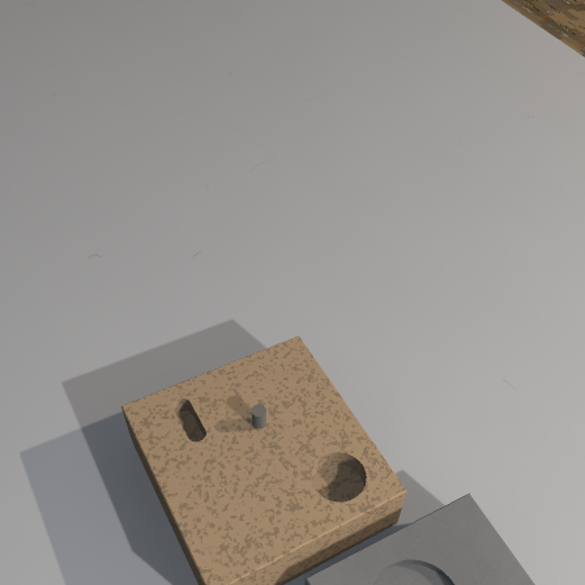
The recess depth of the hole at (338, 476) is 0.9 cm.
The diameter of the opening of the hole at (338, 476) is 2.2 cm.
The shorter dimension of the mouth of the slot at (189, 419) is 0.7 cm.
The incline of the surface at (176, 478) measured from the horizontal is 0 degrees.
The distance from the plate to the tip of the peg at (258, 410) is 0.9 cm.
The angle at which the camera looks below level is 46 degrees.
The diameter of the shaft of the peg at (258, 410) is 0.6 cm.
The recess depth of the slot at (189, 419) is 0.9 cm.
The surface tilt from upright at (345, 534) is 0 degrees.
